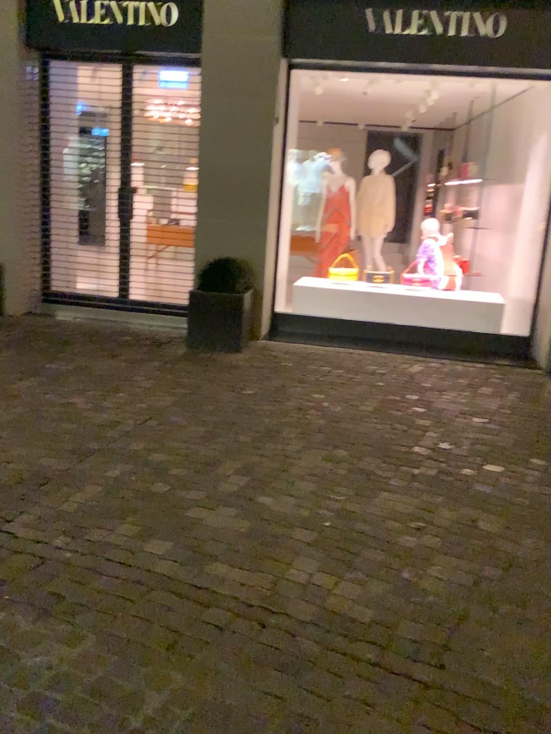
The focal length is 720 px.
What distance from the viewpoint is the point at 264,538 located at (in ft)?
9.80

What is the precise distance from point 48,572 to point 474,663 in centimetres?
150

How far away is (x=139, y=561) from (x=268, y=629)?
2.04ft

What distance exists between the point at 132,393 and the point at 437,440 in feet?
6.44

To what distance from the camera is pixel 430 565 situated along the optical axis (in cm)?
286

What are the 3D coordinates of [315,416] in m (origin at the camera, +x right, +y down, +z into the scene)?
(0.25, 0.31, 4.48)

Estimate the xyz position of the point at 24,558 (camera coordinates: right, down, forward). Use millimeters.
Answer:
(-935, 715, 2718)

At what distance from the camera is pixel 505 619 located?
2526mm

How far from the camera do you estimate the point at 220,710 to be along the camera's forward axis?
6.50ft

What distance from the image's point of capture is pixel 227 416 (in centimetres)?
439

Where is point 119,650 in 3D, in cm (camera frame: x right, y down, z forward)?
(-47, 86, 221)

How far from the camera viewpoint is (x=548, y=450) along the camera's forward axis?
163 inches

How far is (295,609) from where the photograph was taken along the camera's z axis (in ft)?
8.24

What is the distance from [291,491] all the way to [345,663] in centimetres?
124

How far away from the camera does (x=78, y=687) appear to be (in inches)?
80.2

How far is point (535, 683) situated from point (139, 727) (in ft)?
3.87

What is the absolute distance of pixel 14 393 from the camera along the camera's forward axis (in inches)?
180
